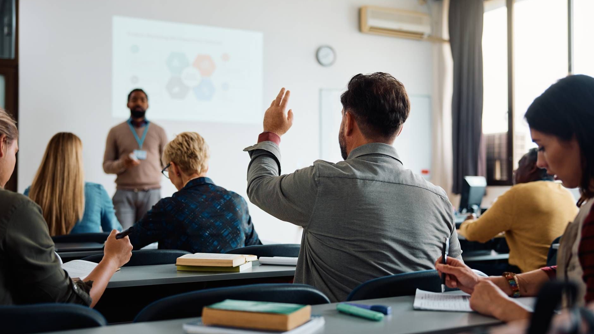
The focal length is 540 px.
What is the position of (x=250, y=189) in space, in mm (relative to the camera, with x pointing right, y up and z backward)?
(-156, -76, -1803)

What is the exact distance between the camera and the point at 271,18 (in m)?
6.43

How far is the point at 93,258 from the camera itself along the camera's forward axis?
2.12 meters

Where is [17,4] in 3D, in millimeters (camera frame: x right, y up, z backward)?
(-2745, 1594, -5302)

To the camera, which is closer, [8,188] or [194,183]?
[194,183]

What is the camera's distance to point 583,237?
1.10 m

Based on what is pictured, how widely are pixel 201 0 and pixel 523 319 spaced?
18.3 ft

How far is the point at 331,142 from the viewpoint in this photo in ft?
22.5

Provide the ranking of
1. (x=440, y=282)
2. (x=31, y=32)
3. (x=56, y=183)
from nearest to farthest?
(x=440, y=282), (x=56, y=183), (x=31, y=32)

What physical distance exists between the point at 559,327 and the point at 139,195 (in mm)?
4976

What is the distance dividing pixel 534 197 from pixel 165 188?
3955 mm

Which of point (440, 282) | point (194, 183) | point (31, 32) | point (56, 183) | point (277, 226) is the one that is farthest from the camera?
point (277, 226)

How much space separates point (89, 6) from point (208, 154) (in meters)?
3.53

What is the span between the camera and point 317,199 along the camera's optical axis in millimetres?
1639

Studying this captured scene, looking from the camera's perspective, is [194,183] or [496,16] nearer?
[194,183]

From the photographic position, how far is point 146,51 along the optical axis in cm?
576

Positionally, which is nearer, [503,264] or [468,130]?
[503,264]

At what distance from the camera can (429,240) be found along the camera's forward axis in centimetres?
172

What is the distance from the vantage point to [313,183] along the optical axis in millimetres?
1636

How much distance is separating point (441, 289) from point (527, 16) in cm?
591

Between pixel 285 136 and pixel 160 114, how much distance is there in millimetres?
1522

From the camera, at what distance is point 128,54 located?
5699mm

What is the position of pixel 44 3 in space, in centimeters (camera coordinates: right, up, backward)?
(-250, 162, -535)
